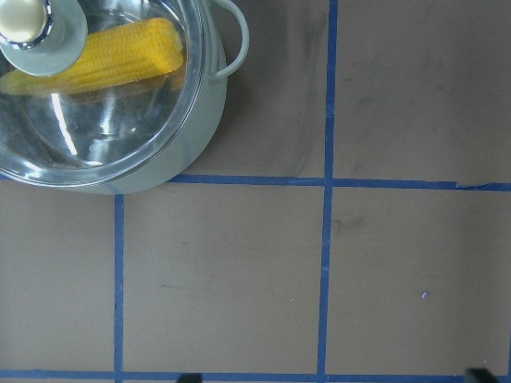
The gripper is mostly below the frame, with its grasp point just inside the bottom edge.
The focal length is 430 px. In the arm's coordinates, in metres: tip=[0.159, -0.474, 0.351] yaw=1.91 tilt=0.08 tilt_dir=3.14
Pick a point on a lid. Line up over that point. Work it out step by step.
Lid: at (62, 139)
Going straight down, the gripper lands at: (302, 265)
Error right in the picture ≈ -0.239 m
Error up in the picture ≈ 0.142 m
Picture right, in the arm's axes = (cos(yaw), sin(yaw)) = (cos(1.91), sin(1.91)) = (-0.333, 0.943)
Picture up, in the arm's axes = (-sin(yaw), cos(yaw)) = (-0.943, -0.333)
Move = error right · picture right + error up · picture up = -0.239 · (-0.333, 0.943) + 0.142 · (-0.943, -0.333) = (-0.054, -0.273) m
Goal = tip + move = (0.159, -0.474) + (-0.054, -0.273) = (0.105, -0.747) m
Length of the move = √((-0.054)² + (-0.273)²) = 0.278 m
Lined up already (within 0.02 m)? 0.278 ≥ 0.02, so no
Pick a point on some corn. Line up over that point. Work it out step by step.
Corn: at (141, 50)
Going straight down, the gripper lands at: (302, 265)
Error right in the picture ≈ -0.148 m
Error up in the picture ≈ 0.217 m
Picture right, in the arm's axes = (cos(yaw), sin(yaw)) = (cos(1.91), sin(1.91)) = (-0.333, 0.943)
Picture up, in the arm's axes = (-sin(yaw), cos(yaw)) = (-0.943, -0.333)
Move = error right · picture right + error up · picture up = -0.148 · (-0.333, 0.943) + 0.217 · (-0.943, -0.333) = (-0.155, -0.212) m
Goal = tip + move = (0.159, -0.474) + (-0.155, -0.212) = (0.004, -0.686) m
Length of the move = √((-0.155)² + (-0.212)²) = 0.263 m
Lined up already (within 0.02 m)? 0.263 ≥ 0.02, so no
